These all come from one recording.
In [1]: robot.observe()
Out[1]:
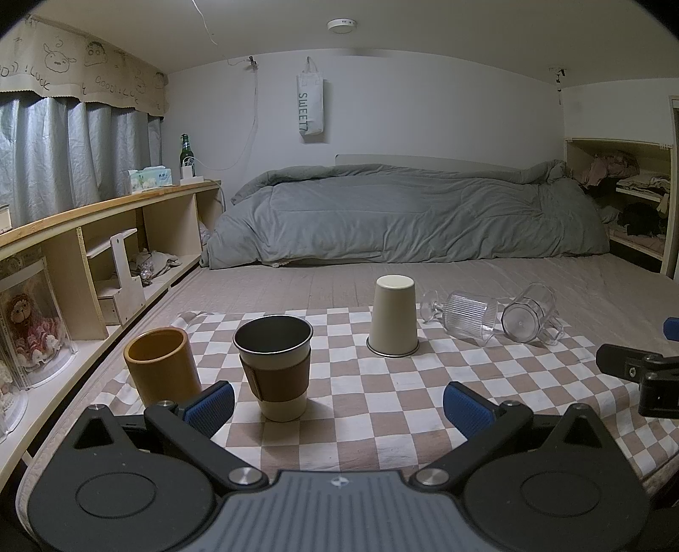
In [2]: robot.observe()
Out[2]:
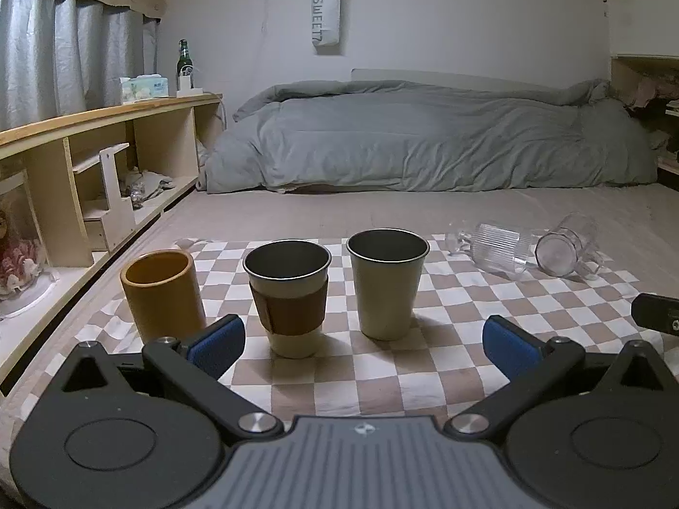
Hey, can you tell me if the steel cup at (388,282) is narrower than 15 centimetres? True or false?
true

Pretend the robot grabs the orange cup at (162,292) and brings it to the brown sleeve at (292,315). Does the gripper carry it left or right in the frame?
right

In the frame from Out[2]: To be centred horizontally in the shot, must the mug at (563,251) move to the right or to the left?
left

